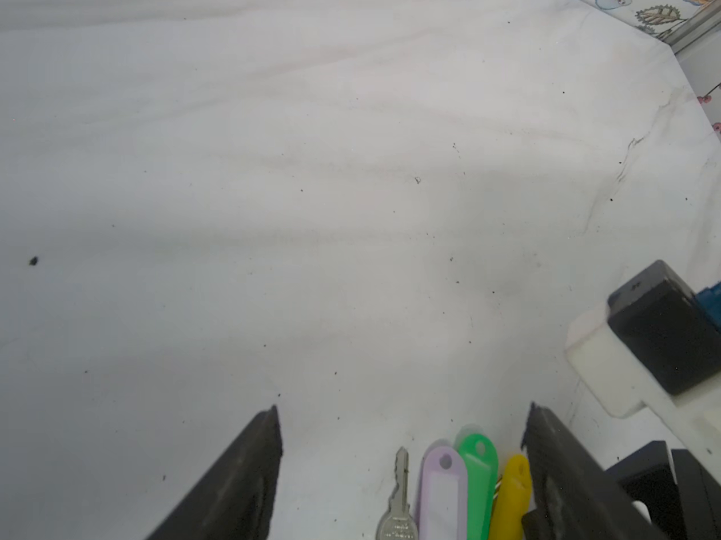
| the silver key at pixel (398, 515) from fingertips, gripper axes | left 2 millimeters, down 100 millimeters and forward 35 millimeters |
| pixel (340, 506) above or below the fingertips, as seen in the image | below |
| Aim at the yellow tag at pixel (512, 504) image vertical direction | down |
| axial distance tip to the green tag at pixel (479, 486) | 52 millimeters |
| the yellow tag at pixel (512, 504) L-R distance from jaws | right 55 millimeters |
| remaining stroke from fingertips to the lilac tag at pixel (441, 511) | 38 millimeters |
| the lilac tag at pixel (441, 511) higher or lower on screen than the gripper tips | lower |
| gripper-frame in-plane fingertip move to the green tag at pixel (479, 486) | right 38 millimeters and down 110 millimeters |
